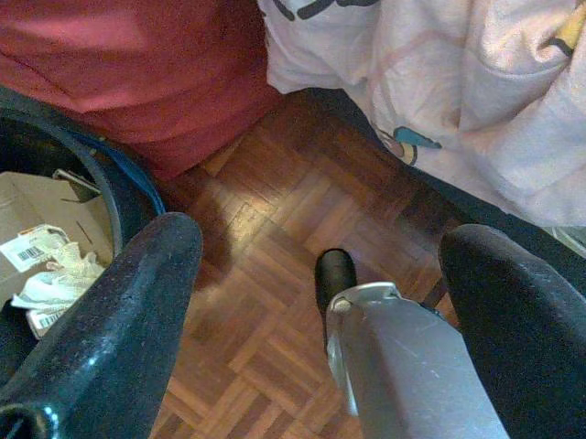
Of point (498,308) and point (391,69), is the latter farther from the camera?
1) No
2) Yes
2

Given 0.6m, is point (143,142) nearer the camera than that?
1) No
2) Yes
2

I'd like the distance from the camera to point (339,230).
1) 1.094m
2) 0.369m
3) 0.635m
3

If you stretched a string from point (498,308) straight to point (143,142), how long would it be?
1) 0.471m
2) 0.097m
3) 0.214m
1

